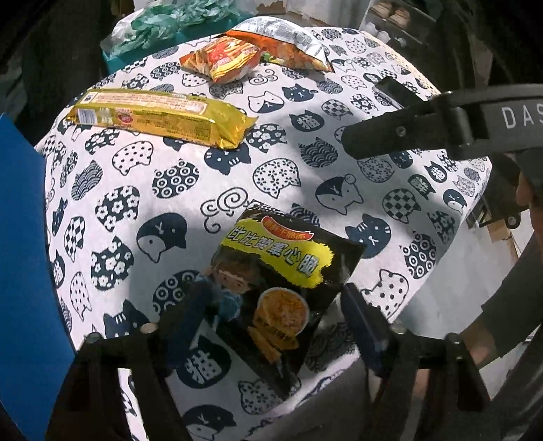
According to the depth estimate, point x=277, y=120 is 20.9 cm from the camera.
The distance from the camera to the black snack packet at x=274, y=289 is 10.0 cm.
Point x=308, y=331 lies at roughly 9.4 cm from the camera.
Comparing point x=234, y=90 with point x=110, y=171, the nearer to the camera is point x=110, y=171.
